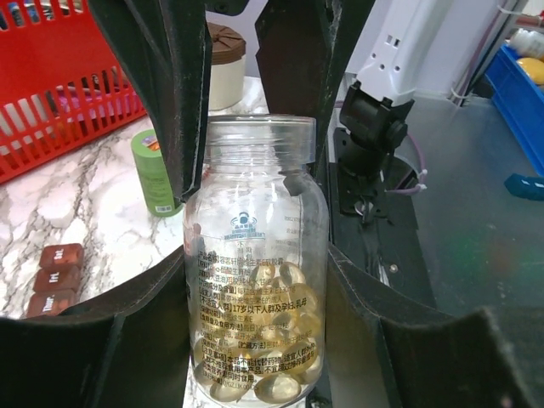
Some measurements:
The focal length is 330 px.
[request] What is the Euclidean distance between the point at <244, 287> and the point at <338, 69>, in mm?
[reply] Close to 77 mm.
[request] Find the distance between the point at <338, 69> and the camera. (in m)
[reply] It's about 0.111 m away.
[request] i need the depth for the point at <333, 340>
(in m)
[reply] 0.109 m or so.
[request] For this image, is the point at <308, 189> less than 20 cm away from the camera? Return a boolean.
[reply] True
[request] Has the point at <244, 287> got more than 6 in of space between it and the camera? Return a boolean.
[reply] False
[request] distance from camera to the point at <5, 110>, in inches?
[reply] Somewhere near 15.0 in.
